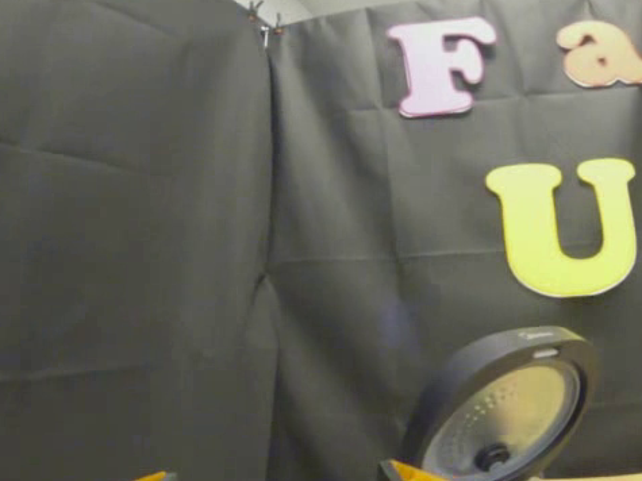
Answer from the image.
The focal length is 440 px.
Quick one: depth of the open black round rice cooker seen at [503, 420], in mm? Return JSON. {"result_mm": 417}
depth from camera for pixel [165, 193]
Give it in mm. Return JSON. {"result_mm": 833}
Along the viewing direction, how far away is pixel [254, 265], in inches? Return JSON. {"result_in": 41.1}
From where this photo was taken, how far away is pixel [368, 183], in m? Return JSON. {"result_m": 1.031}
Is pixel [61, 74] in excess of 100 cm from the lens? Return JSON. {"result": false}
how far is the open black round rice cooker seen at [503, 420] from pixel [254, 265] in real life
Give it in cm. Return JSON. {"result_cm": 74.5}
